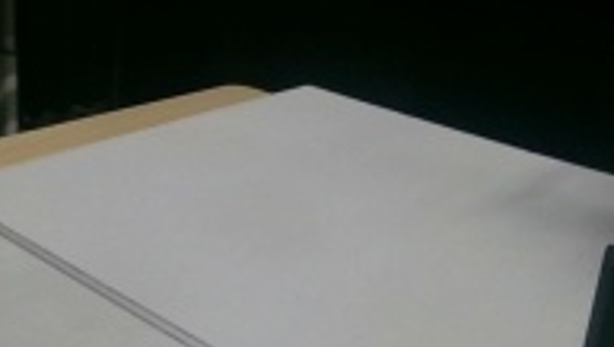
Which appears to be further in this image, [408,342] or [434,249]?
[434,249]

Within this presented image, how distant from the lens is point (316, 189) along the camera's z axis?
1.773 feet

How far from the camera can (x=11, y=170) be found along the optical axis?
47.3cm

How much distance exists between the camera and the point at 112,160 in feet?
1.710

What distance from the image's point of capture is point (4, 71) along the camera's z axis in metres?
1.941

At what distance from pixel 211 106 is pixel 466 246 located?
1.184 ft

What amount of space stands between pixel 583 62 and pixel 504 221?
0.870 ft

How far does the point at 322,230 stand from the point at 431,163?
0.613 ft

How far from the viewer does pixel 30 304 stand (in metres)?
0.323

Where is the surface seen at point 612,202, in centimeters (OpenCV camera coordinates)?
(24.3, 2.5, 61.3)

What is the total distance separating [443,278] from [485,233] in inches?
3.30

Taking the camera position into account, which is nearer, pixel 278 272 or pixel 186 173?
pixel 278 272

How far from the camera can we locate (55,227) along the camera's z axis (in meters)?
0.415

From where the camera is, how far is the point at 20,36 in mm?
2165

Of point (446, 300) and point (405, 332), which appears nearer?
point (405, 332)

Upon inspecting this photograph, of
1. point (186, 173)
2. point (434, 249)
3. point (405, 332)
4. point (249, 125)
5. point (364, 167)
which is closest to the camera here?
point (405, 332)

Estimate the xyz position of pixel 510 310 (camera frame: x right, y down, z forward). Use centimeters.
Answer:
(11.5, 8.0, 42.2)

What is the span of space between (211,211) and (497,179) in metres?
0.269

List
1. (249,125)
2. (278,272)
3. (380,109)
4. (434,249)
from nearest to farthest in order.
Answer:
(278,272) < (434,249) < (249,125) < (380,109)

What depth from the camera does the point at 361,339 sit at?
1.204ft

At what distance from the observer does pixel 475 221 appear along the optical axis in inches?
20.96

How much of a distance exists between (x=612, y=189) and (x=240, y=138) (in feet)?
1.053

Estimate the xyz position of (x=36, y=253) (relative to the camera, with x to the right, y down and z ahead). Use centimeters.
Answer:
(-9.9, 2.9, 24.0)
